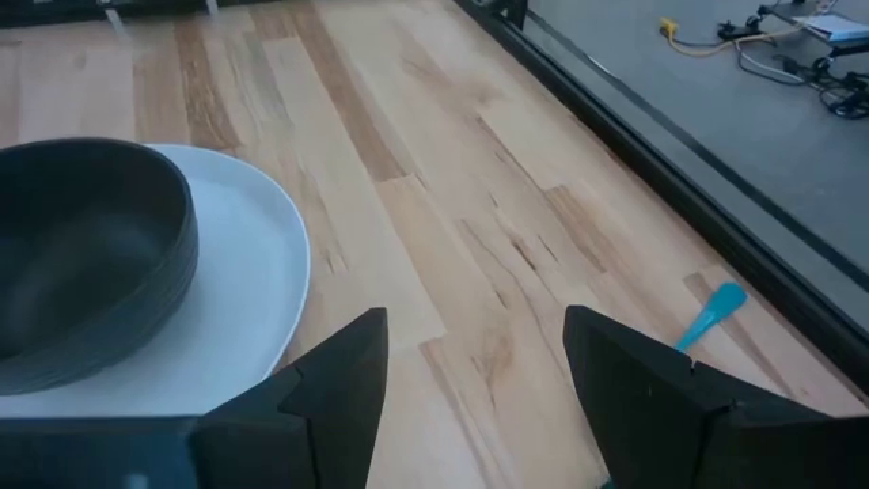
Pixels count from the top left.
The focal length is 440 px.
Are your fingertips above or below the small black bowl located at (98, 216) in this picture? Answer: below
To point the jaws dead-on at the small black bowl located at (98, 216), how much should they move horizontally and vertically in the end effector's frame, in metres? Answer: left by 0.222 metres, down by 0.022 metres
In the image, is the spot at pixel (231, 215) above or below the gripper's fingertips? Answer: above
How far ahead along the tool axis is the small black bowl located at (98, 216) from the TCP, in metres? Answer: 0.167 metres
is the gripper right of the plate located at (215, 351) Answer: yes
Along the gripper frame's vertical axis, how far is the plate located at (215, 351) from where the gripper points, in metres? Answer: down by 0.094 metres
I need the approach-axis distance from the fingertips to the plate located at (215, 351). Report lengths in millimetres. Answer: 127 millimetres
